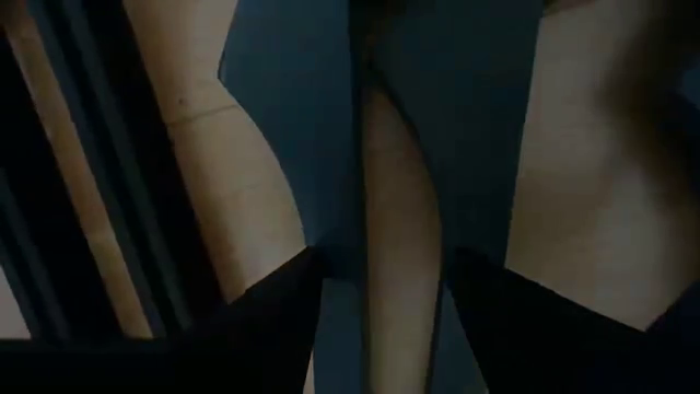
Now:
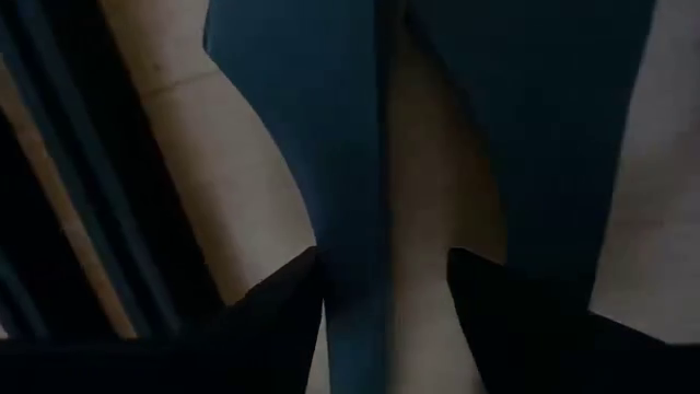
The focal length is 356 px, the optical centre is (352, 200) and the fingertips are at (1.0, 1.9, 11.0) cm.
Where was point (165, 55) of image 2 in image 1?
[188, 93]
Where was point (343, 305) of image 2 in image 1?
[330, 296]
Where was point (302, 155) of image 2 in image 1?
[297, 175]
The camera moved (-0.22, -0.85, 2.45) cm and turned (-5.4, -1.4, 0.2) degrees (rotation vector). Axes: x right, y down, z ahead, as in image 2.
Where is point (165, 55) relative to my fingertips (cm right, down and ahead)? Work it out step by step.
Match in image 1: (188, 93)
Lens distortion: small
Without the rotation = (188, 93) rotated by (5.4, 1.4, -0.2) degrees = (193, 57)
Parallax in x = 193 − 165 = 28 px
Pixels from centre = 193 − 352 = -159 px
Depth = (focal length × move right − pixels from centre × move ahead) ÷ parallax = (356 × (-0.22) − (-159) × 2.45) ÷ 28 = (-78.32 − (-389.55)) ÷ 28 = 311.23 ÷ 28 = 11.1 cm
Right of the camera = (x − centre x) × depth ÷ focal length = (165 − 352) × 11.1 ÷ 356 = -5.8 cm
Down from the camera = (y − centre y) × depth ÷ focal length = (55 − 200) × 11.1 ÷ 356 = -4.5 cm
Offset = (right, down, depth) − fingertips = (-5.8, -4.5, 11.1) − (1.0, 1.9, 11.0) = (-6.8, -6.4, 0.1) cm
Would closing now pinch that exact spot? no
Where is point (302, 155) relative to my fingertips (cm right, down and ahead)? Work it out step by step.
Match in image 1: (297, 175)
Lens distortion: small
Without the rotation = (297, 175) rotated by (5.4, 1.4, -0.2) degrees = (305, 141)
Parallax in y = 141 − 155 = -14 px
Pixels from centre = 141 − 200 = -59 px
Depth = (focal length × move down − pixels from centre × move ahead) ÷ parallax = (356 × (-0.85) − (-59) × 2.45) ÷ (-14) = (-302.6 − (-144.55)) ÷ (-14) = -158.05 ÷ (-14) = 11.3 cm
Right of the camera = (x − centre x) × depth ÷ focal length = (302 − 352) × 11.3 ÷ 356 = -1.6 cm
Down from the camera = (y − centre y) × depth ÷ focal length = (155 − 200) × 11.3 ÷ 356 = -1.4 cm
Offset = (right, down, depth) − fingertips = (-1.6, -1.4, 11.3) − (1.0, 1.9, 11.0) = (-2.6, -3.3, 0.3) cm
Would closing now pinch that exact spot? no
